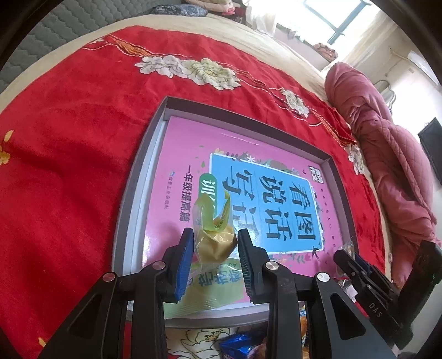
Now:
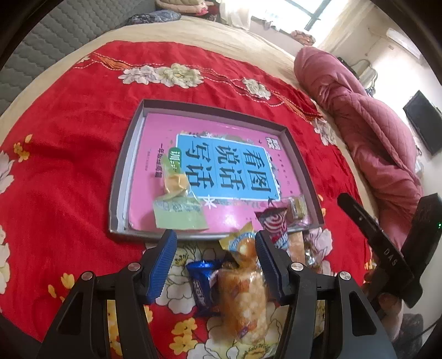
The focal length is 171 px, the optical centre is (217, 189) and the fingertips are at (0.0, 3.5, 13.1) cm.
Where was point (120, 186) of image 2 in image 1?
[128, 231]
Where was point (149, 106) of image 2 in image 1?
[173, 107]
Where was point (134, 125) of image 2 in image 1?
[151, 133]
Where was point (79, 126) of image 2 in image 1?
[72, 126]
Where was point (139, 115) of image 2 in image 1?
[160, 119]
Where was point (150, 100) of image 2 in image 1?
[175, 98]
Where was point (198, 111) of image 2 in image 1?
[236, 123]
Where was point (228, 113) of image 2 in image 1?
[271, 131]
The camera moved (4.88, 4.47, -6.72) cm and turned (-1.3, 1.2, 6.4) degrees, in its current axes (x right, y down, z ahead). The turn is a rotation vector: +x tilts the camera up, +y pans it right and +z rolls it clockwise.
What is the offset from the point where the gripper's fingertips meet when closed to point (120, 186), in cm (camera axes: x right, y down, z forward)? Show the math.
In image 1: (128, 231)
Lens distortion: too large to triangulate
Depth ≈ 18.1 cm
Right of the camera ≈ -11.6 cm
Down from the camera ≈ -0.3 cm
From the fingertips = (right, down, depth) - fingertips = (-11.6, -0.3, 18.1) - (0.0, 3.5, 13.1) = (-11.6, -3.8, 5.0) cm
Between the fingers? no
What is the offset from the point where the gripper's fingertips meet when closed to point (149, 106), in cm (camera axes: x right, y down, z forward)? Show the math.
In image 1: (173, 107)
Lens distortion: too large to triangulate
Depth ≈ 25.4 cm
Right of the camera ≈ -11.8 cm
Down from the camera ≈ -14.4 cm
From the fingertips = (right, down, depth) - fingertips = (-11.8, -14.4, 25.4) - (0.0, 3.5, 13.1) = (-11.8, -17.9, 12.3) cm
Between the fingers? no
